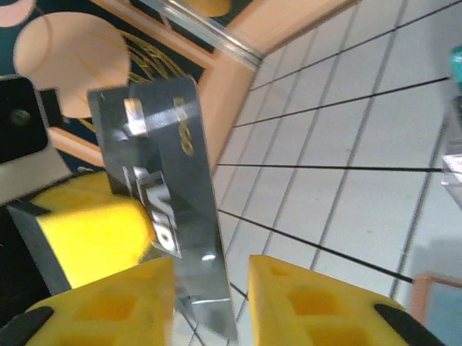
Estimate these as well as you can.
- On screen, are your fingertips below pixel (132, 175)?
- yes
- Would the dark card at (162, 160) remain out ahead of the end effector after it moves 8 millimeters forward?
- yes
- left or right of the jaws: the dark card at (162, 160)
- left
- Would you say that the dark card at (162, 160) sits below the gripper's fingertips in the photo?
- no
